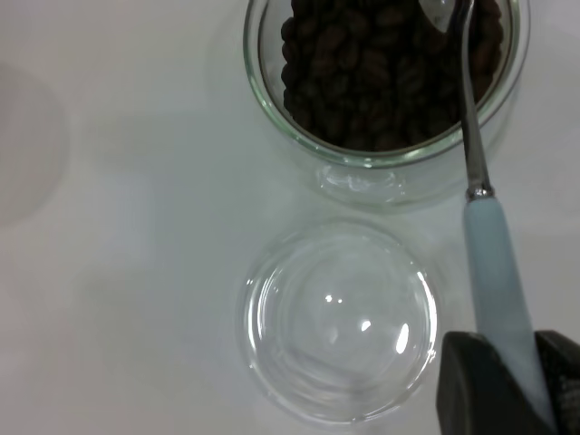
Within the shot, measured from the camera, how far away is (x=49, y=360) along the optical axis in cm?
26.8

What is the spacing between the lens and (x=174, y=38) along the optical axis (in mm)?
275

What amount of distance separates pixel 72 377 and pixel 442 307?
6.89 inches

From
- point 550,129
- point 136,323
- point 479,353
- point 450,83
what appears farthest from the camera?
point 136,323

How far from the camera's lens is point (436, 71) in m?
0.20

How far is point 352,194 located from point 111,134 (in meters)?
0.12

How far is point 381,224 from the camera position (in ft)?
0.80

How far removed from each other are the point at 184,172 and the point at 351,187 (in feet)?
0.27

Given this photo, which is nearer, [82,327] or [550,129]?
[550,129]

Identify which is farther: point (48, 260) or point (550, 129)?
point (48, 260)

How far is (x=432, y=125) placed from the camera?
0.19 m

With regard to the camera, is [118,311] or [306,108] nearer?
[306,108]

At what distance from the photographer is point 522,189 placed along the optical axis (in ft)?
0.77

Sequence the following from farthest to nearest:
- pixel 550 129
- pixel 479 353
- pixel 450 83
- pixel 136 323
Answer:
1. pixel 136 323
2. pixel 550 129
3. pixel 450 83
4. pixel 479 353

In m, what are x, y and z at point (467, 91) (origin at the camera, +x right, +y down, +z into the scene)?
(0.060, -0.044, 0.185)

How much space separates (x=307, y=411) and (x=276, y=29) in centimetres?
16.0

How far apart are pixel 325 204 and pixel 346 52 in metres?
0.07

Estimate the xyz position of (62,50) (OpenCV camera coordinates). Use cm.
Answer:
(-11.6, -8.9, 28.8)

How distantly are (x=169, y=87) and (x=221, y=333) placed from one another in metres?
0.12

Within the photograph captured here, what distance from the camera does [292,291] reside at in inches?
9.79

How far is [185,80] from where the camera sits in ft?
0.89

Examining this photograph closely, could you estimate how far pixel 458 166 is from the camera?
24.1cm

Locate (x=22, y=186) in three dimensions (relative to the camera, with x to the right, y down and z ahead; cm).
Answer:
(-13.4, -1.9, 28.3)
